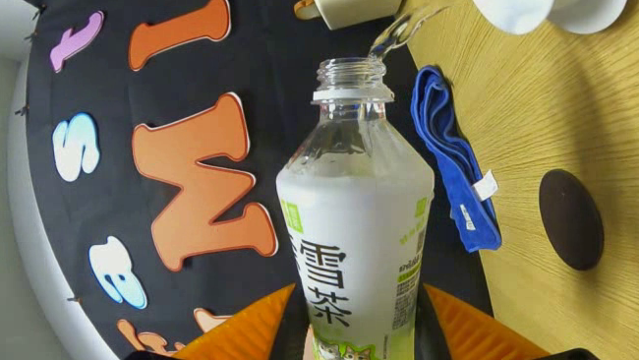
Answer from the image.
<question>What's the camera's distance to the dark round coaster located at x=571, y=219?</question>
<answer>18.5 centimeters</answer>
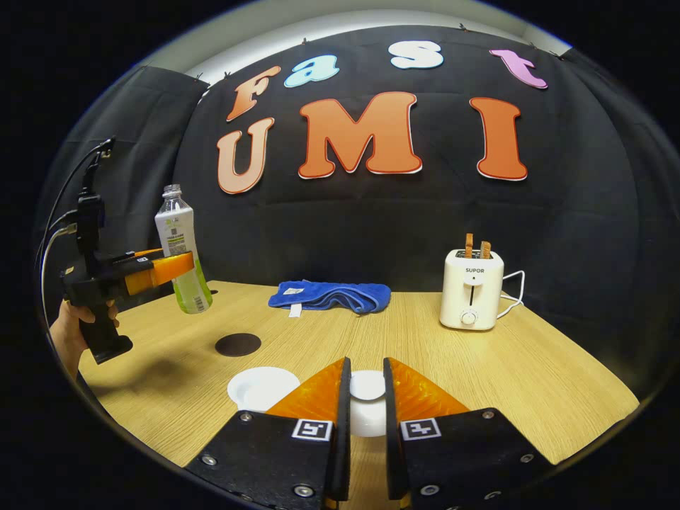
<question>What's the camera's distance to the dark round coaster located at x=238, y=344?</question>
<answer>39.2 centimeters</answer>
